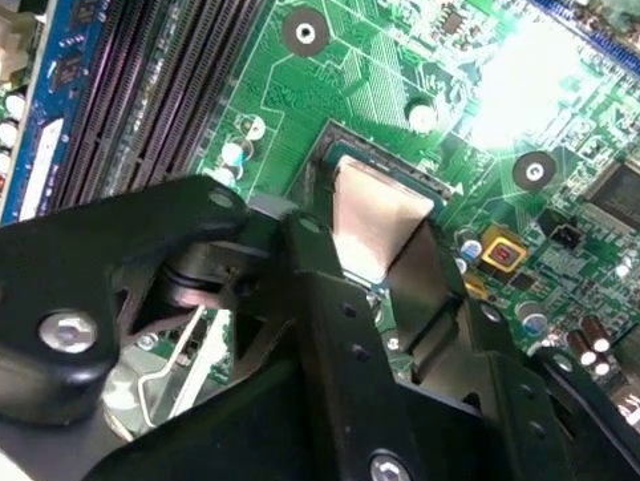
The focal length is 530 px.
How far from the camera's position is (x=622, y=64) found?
0.428ft

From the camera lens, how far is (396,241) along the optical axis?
0.502ft

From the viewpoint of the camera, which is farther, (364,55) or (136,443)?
(364,55)

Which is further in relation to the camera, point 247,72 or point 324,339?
point 247,72

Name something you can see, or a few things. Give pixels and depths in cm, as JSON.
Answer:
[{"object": "cpu", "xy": [375, 210], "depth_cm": 15.1}]

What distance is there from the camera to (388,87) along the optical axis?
0.142 metres

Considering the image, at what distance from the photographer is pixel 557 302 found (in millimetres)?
173

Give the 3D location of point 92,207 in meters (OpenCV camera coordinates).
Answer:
(-0.038, -0.005, 0.088)

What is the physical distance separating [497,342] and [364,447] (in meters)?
0.059

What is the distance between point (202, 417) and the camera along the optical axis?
2.66 inches

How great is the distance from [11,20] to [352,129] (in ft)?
0.288

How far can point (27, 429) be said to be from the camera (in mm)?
62

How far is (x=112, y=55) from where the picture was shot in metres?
0.136

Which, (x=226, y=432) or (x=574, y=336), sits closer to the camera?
(x=226, y=432)

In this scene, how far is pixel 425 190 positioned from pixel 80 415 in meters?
0.112

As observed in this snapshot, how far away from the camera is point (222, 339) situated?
172 millimetres

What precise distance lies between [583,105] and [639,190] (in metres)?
0.033

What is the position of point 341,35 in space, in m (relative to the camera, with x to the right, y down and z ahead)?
(0.006, -0.053, 0.136)
